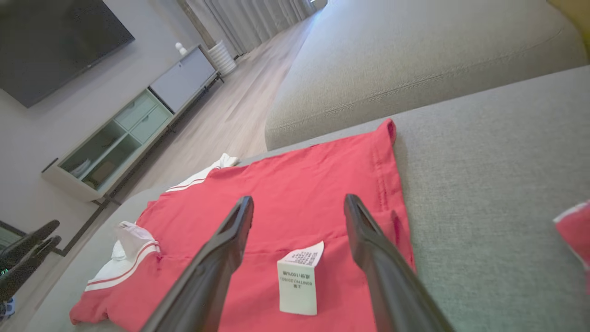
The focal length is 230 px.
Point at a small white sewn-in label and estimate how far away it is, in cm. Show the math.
Location: (296, 266)
Endpoints: (278, 274), (314, 278)
Apparent size = sqrt((314 - 278)^2 + (278 - 274)^2) = 36 px
Actual size ≈ 2.4 cm
Distance = focal length * actual size / apparent size = 230 * 2.4 / 36 = 15.3 cm
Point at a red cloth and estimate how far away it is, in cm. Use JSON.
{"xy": [297, 183], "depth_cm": 24.8}
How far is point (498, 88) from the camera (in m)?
0.231
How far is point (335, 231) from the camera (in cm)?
17.7
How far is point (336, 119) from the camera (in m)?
0.415
